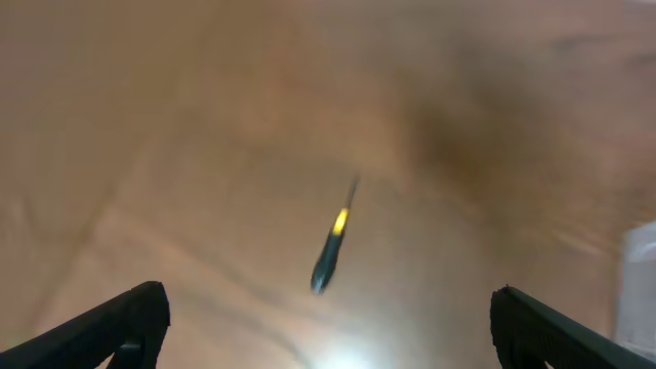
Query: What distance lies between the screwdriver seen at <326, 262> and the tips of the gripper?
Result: Something like 31.8 centimeters.
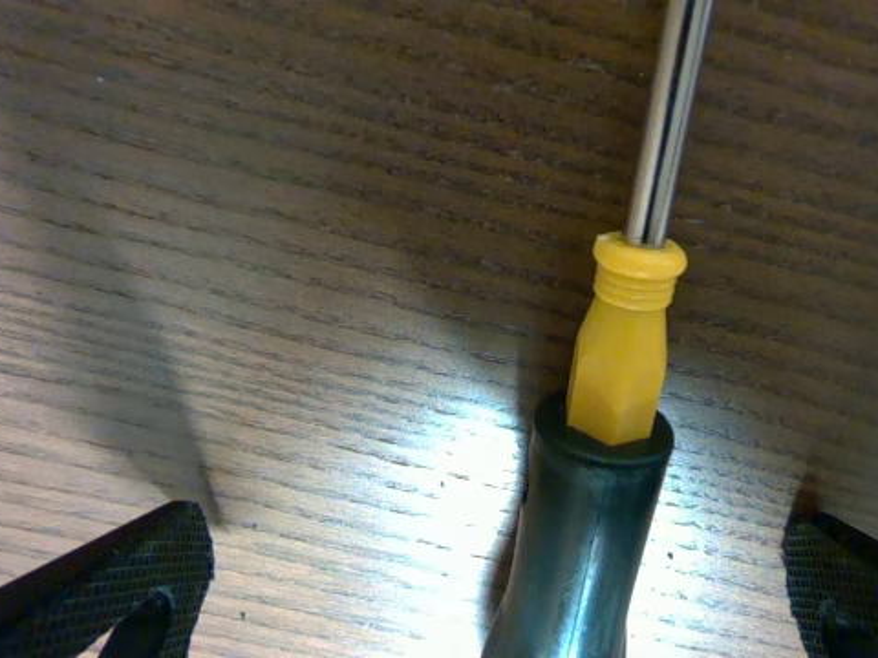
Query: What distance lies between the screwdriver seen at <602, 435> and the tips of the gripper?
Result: Something like 3.4 centimeters.
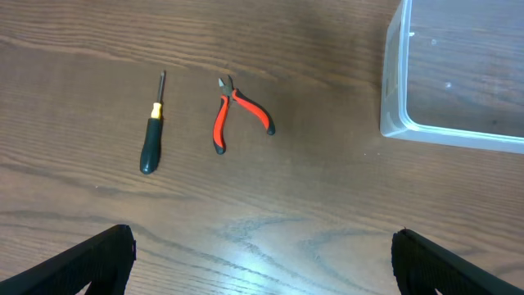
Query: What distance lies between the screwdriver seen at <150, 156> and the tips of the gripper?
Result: Something like 30.4 centimeters.
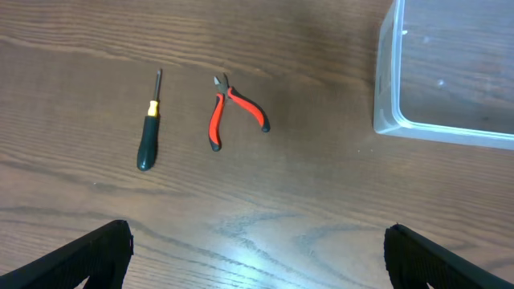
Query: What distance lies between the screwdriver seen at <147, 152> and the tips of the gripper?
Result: Something like 30.3 centimeters.
